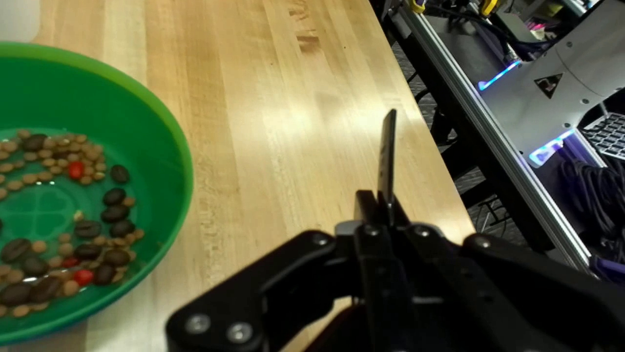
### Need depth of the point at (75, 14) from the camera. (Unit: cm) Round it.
Roughly 25 cm

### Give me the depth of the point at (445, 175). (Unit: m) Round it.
Roughly 0.33 m

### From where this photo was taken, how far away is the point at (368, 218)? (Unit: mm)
Roughly 140 mm

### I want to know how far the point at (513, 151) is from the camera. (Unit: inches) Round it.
Roughly 23 in

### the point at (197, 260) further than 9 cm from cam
Yep

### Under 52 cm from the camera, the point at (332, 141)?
Yep

